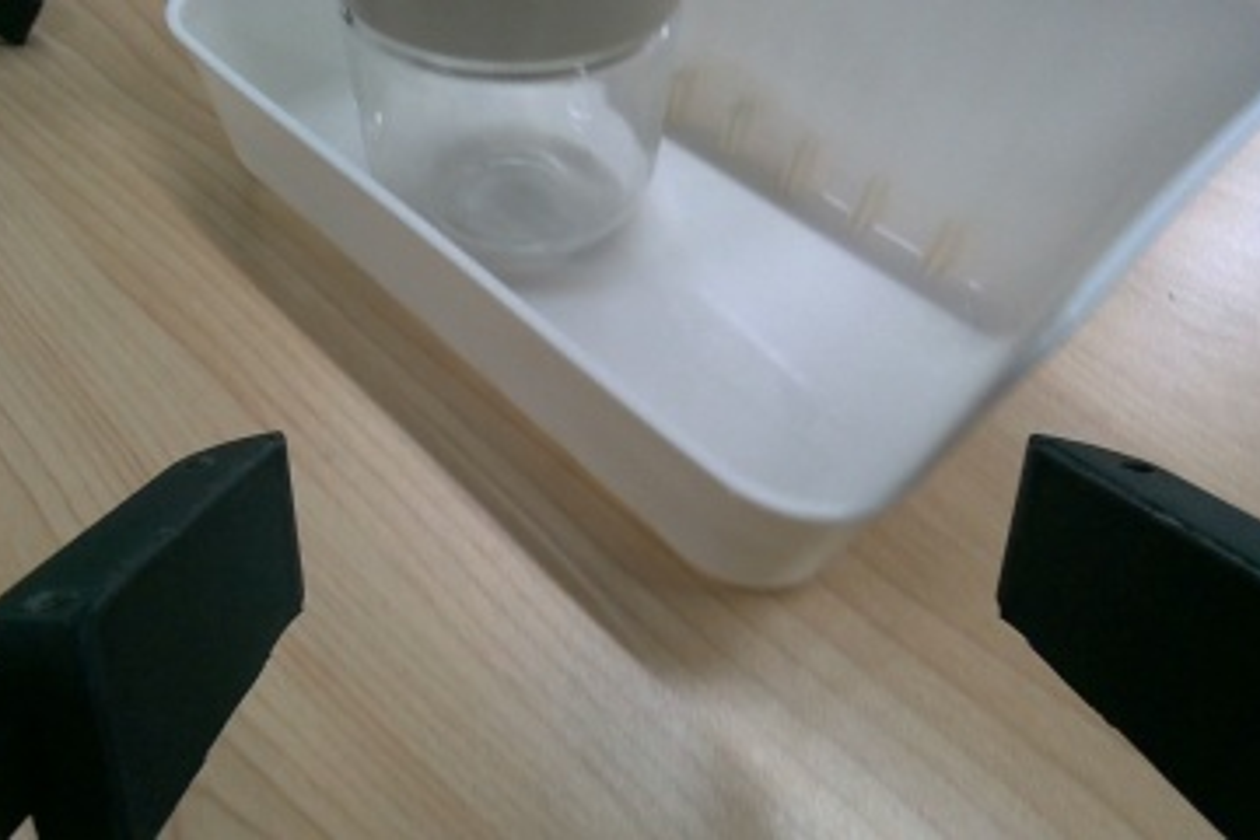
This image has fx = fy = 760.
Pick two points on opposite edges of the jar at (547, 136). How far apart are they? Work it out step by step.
Physical size ~ 7.6 cm
Edge pixels: (362, 136), (659, 136)
Size in the image = 659 - 362 = 297 px
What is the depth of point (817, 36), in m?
0.215
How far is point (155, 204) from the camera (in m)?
0.232
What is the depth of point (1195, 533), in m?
0.069
